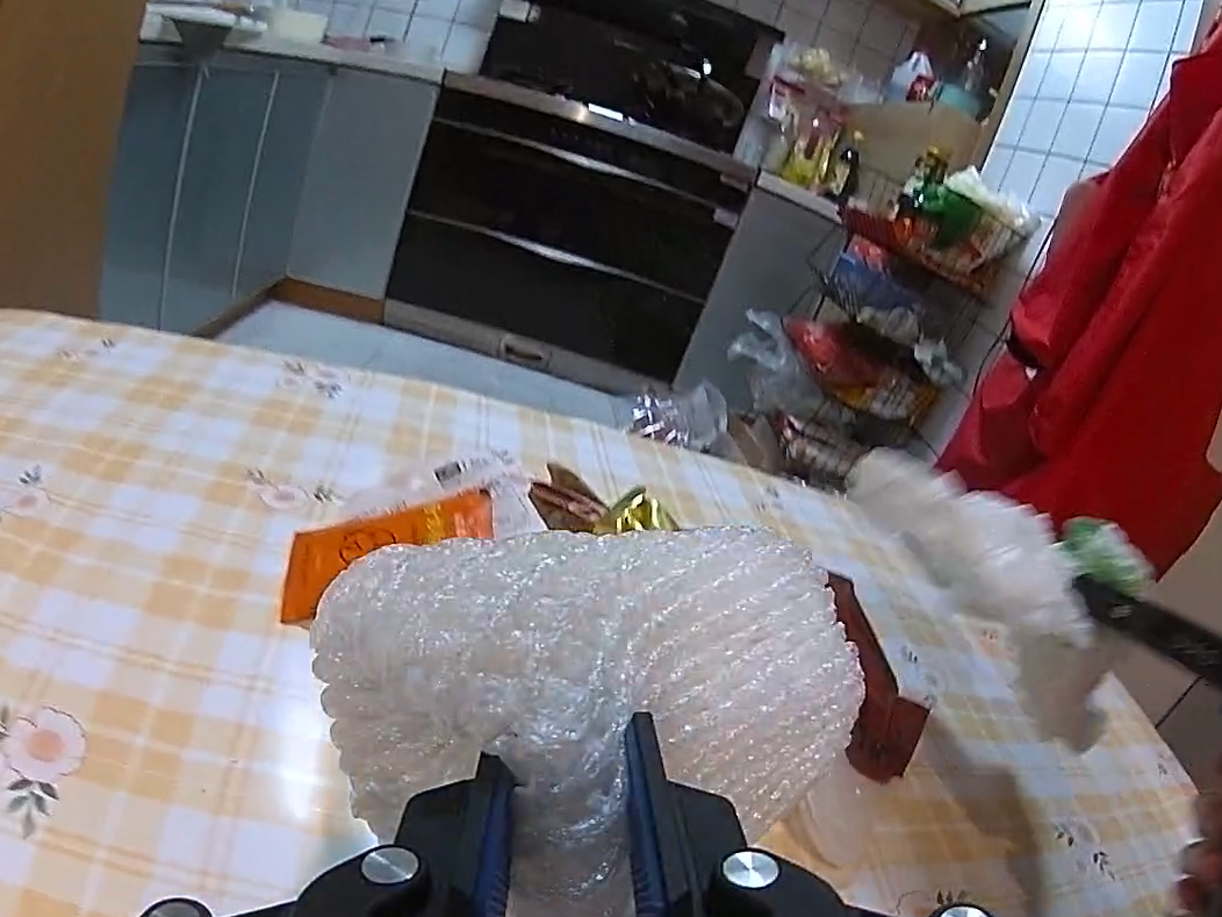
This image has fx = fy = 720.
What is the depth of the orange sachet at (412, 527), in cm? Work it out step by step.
Actual size ≈ 12.5 cm
Edges: (284, 584), (488, 494)
Size in the image = √((488 - 284)² + (584 - 494)²) = 223 px
Depth = focal length × actual size / size in the image = 720 × 12.5 / 223 = 40.4 cm
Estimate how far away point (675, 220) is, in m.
1.836
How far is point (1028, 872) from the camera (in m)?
0.348
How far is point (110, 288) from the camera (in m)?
1.024
